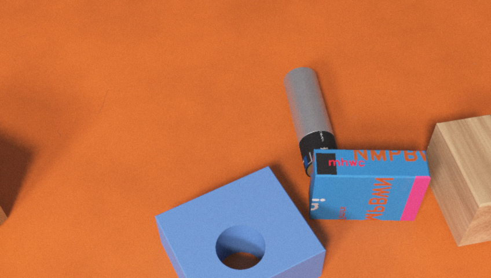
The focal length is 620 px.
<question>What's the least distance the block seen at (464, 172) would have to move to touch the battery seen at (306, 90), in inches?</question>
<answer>1.9 inches</answer>
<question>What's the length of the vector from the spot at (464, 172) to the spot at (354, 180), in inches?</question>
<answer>2.1 inches</answer>
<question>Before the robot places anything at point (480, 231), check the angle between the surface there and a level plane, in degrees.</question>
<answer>90 deg</answer>
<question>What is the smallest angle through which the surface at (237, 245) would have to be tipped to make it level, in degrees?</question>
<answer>90 deg</answer>
